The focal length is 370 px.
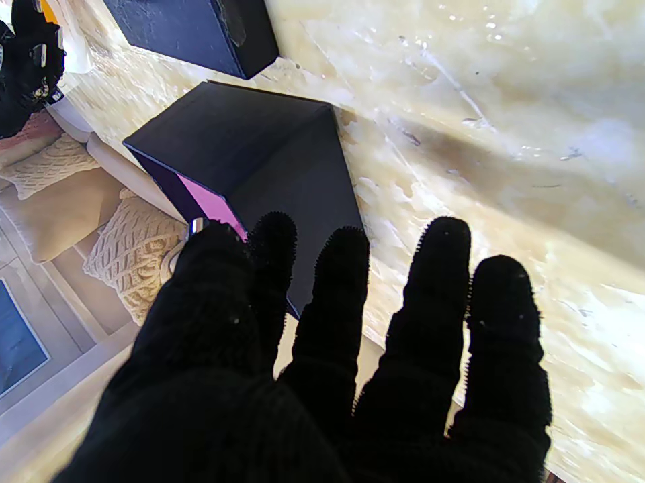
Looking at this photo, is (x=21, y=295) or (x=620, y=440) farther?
(x=21, y=295)

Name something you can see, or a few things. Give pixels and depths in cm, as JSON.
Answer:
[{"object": "box", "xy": [264, 154], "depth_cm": 17.8}]

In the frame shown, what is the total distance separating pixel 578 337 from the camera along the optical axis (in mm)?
196

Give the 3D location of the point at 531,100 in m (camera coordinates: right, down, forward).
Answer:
(0.067, -0.046, 0.126)

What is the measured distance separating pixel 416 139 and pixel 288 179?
0.064 meters

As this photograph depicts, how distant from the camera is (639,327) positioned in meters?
0.165

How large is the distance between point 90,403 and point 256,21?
1.669 feet

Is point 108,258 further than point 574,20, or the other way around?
point 108,258

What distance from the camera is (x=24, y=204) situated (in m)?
0.718

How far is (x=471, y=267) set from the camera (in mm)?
211

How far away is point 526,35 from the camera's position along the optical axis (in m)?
0.113

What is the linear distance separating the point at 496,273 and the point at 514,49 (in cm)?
6.9

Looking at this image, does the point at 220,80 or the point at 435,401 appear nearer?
the point at 435,401

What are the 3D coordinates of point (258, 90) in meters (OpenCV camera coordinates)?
(-0.040, -0.093, 0.225)

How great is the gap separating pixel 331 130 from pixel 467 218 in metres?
0.083

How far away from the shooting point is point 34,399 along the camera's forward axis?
0.457m

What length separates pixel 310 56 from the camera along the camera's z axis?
177 millimetres

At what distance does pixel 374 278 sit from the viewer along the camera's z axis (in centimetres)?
31.8
